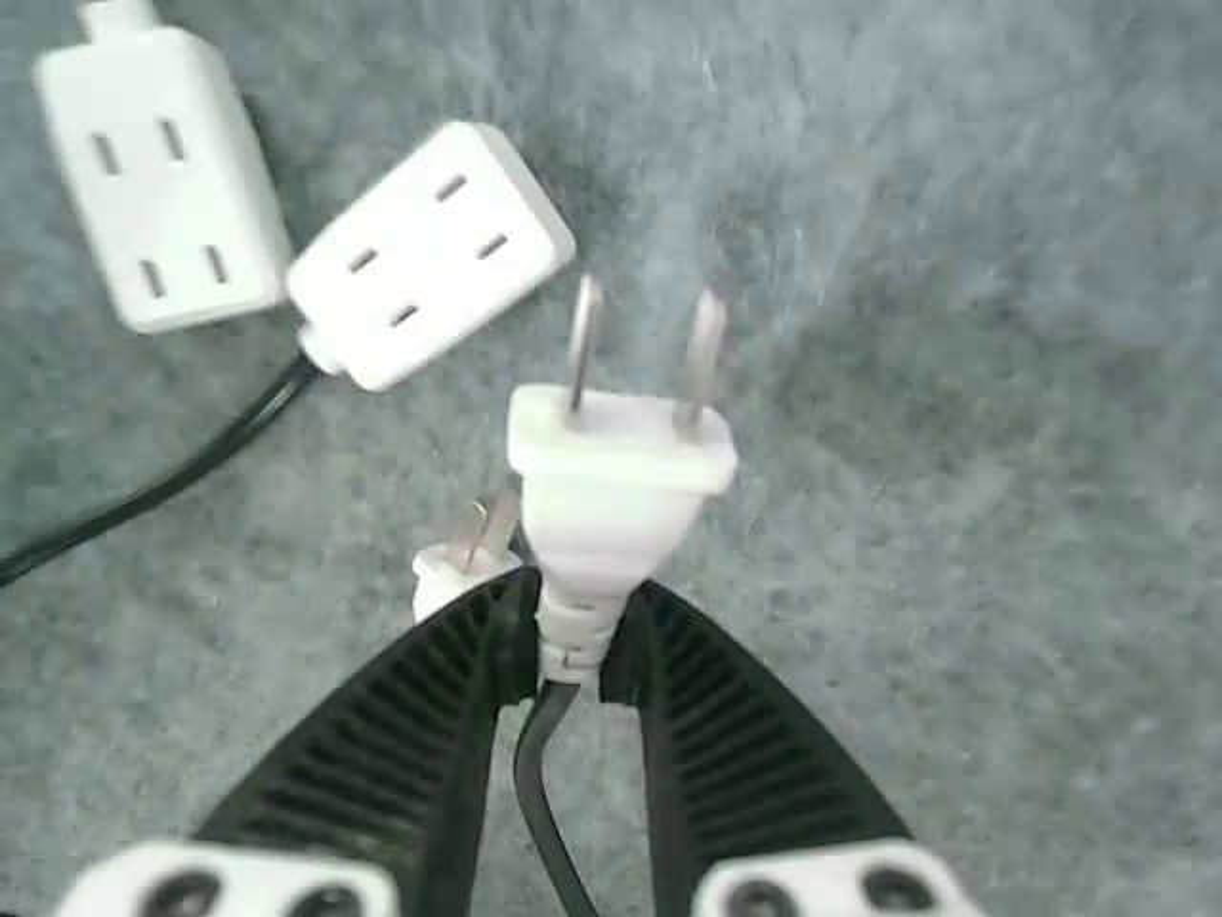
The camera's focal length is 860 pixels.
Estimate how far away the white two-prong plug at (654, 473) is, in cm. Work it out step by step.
Physical size: about 2.1 cm
Edge pixels: (524, 484), (735, 467)
Size in the image = sqrt((735 - 524)^2 + (484 - 467)^2) = 212 px
Distance from the camera = focal length * physical size / size in the image = 860 * 2.1 / 212 = 8.5 cm
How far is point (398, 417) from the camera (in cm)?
18.5
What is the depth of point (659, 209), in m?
0.173
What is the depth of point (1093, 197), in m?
0.173
